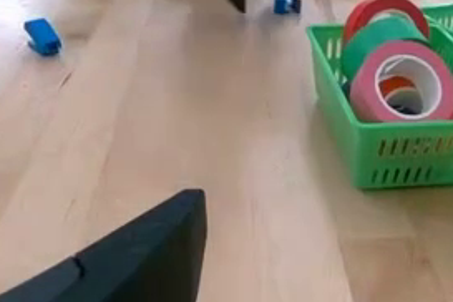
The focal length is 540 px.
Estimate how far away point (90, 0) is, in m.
0.60
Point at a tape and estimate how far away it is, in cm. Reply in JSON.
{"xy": [402, 58], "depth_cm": 33.8}
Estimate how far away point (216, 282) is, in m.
0.27
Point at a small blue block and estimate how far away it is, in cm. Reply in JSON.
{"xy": [43, 42], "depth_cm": 47.2}
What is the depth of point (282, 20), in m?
0.58
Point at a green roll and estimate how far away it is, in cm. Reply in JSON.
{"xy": [387, 29], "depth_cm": 36.5}
